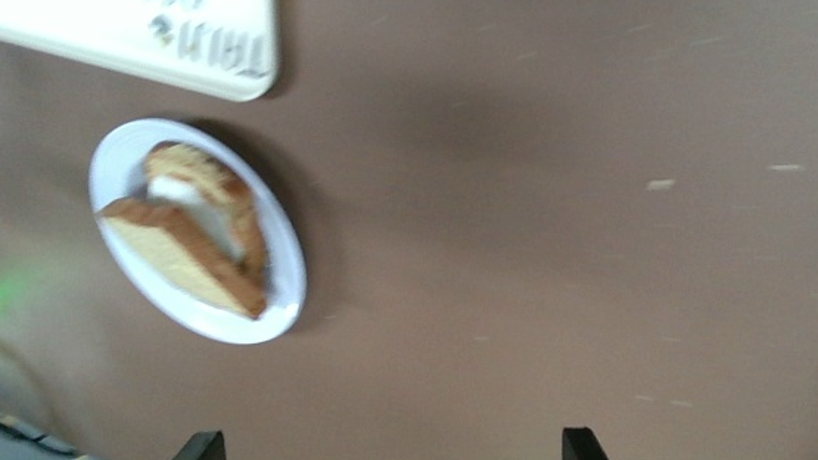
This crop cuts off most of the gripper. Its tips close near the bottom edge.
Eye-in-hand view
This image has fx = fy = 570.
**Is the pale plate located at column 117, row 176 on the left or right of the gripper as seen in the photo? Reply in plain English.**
To center on the pale plate, the arm must translate left.

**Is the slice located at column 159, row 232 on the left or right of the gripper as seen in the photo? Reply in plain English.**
To center on the slice located at column 159, row 232, the arm must translate left.

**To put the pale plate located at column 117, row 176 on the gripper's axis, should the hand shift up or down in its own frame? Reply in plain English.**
In the tool frame, pointing straight at the pale plate located at column 117, row 176 requires the gripper to move up.

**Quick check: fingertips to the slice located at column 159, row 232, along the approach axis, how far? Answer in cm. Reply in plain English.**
The forward offset of the slice located at column 159, row 232 from the gripper's fingertips along the tool axis is 25 cm.

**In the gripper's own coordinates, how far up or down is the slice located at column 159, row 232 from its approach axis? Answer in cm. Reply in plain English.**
The up/down offset of the slice located at column 159, row 232 from the tool axis, in gripper coordinates, is 3 cm up.

